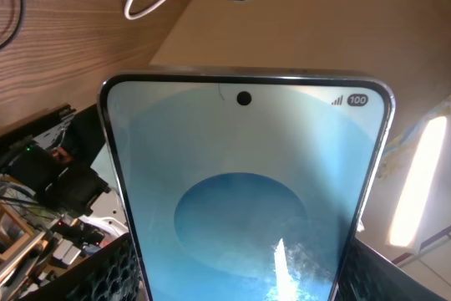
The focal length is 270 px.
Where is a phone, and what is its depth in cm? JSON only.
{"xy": [245, 145], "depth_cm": 6.8}
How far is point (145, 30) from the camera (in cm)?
63.3
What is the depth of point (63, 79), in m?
0.46
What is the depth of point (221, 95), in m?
0.06
